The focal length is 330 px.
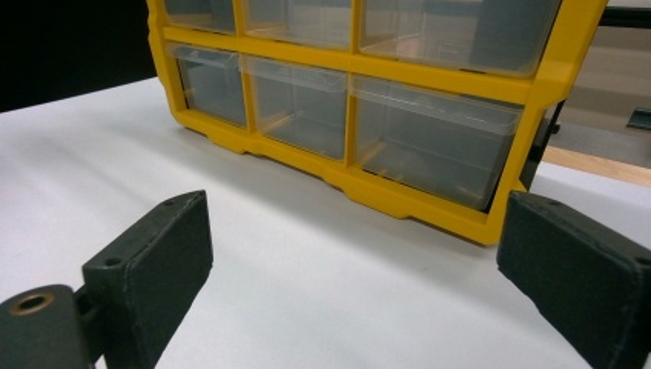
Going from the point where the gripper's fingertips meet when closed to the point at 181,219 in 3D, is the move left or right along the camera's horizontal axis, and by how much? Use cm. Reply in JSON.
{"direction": "left", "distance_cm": 4.3}

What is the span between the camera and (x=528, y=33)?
0.178 metres

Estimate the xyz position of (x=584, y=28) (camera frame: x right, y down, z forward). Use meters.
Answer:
(0.125, -0.075, 0.159)

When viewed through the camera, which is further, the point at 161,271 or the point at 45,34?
the point at 45,34

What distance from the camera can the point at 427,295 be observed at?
0.207 meters

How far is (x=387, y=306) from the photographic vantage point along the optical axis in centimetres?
20.0

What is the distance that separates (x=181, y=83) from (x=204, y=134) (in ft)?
0.218

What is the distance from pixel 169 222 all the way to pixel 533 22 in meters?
0.199

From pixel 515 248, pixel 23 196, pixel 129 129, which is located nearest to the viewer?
pixel 515 248

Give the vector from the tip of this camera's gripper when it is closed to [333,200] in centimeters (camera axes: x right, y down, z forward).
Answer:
(-0.1, 0.8, 17.8)

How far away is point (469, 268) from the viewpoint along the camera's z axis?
0.739 ft

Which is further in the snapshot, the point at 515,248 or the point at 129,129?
the point at 129,129

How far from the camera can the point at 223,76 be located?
348mm

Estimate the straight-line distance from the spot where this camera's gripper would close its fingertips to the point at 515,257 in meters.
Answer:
0.050

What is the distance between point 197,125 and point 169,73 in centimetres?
6.7

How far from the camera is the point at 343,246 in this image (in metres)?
0.243

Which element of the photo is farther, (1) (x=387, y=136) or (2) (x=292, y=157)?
(2) (x=292, y=157)

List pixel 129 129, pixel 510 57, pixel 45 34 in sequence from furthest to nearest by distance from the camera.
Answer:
pixel 45 34, pixel 129 129, pixel 510 57

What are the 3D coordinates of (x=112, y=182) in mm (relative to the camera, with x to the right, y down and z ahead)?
(-202, -2, 316)

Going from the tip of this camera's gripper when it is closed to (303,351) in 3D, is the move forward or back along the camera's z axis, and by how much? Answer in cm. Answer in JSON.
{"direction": "forward", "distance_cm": 6.5}

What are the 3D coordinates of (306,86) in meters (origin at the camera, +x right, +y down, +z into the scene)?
(-0.015, -0.078, 0.267)

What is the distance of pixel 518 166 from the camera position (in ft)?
0.675

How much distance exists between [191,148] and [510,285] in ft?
1.089

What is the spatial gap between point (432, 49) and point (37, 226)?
32.3 centimetres

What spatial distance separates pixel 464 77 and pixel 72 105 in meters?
0.553

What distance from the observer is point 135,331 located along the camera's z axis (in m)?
0.062

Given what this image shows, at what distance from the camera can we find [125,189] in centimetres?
30.6
